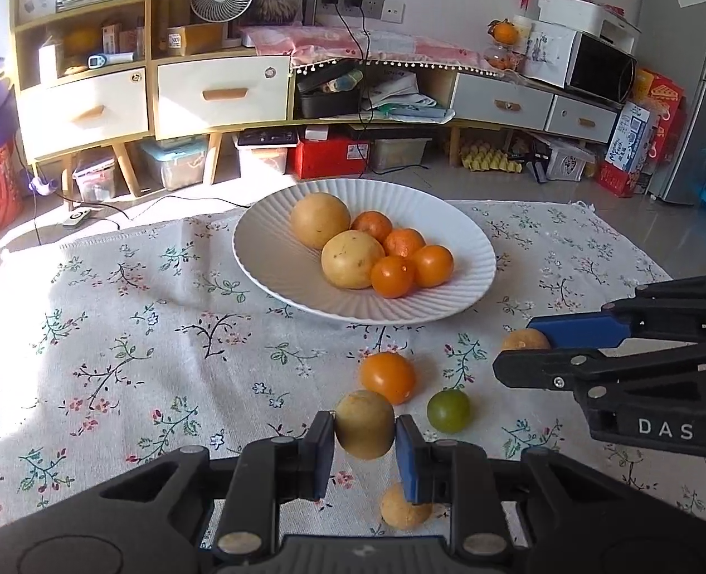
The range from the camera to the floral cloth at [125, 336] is 26.2 cm.
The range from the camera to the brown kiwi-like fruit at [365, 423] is 13.8 cm.
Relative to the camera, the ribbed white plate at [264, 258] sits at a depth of 31.2 cm.
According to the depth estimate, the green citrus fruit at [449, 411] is 23.0 cm from the camera.
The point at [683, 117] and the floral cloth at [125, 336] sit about 231.1 cm from each other.
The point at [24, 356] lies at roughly 23.2 cm from the camera.
